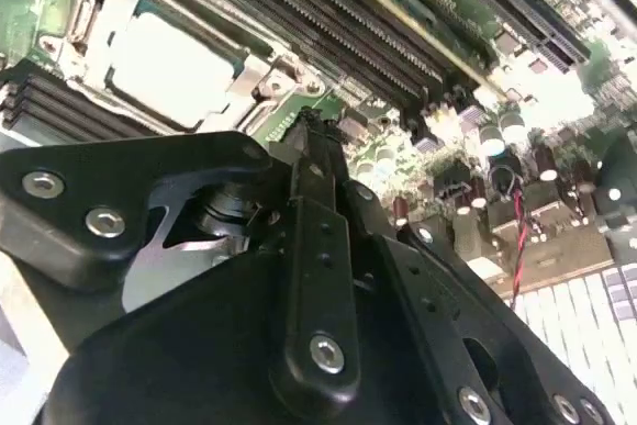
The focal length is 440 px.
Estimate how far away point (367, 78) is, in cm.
15.7
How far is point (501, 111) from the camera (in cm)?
15.9
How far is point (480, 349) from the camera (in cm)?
8.8
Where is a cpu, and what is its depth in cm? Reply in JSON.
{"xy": [170, 68], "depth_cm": 16.4}
